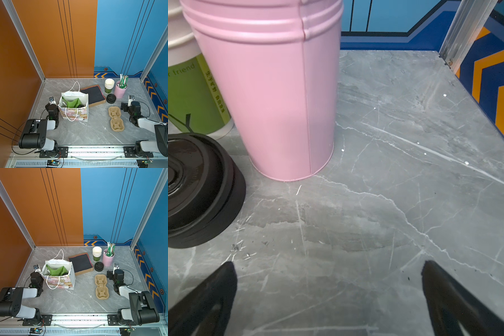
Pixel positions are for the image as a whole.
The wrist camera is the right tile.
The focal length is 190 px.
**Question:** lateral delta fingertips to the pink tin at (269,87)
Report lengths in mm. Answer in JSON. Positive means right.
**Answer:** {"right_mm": -40}

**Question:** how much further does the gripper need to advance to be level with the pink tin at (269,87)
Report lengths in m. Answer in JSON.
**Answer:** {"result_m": 0.068}

